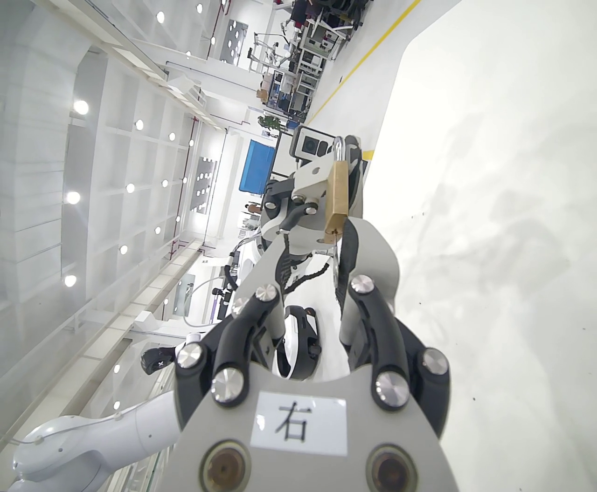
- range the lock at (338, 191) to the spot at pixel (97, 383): 561.9 centimeters.
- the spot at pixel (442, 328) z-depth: 25.2 centimeters.
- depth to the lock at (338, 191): 12.2 centimeters.
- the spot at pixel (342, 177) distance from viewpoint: 12.4 centimeters.
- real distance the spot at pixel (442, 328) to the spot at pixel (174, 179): 654.2 centimeters.
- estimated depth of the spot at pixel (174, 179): 566.8 centimeters.
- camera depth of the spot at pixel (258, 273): 9.9 centimeters.
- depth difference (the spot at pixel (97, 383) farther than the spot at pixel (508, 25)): 329.0 centimeters.
